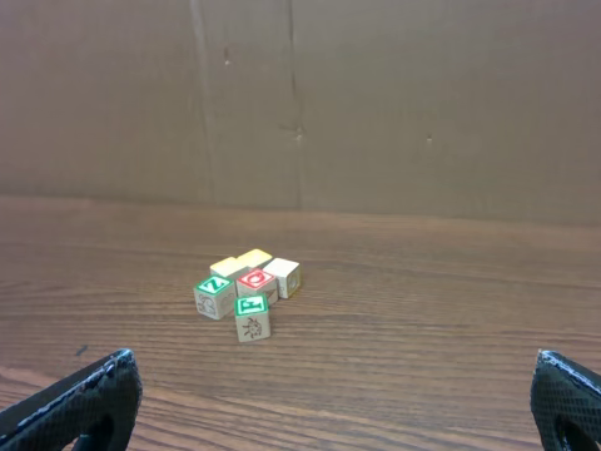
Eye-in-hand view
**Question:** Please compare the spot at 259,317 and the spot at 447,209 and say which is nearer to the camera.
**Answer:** spot at 259,317

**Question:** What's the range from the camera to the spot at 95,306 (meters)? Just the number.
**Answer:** 0.452

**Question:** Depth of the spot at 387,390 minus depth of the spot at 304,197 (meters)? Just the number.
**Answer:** -0.320

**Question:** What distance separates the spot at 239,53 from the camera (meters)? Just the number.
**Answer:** 0.575

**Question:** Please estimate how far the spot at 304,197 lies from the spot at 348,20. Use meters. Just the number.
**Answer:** 0.258

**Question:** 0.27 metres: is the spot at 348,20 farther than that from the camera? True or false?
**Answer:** true

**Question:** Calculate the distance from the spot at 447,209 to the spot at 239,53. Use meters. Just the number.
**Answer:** 0.373

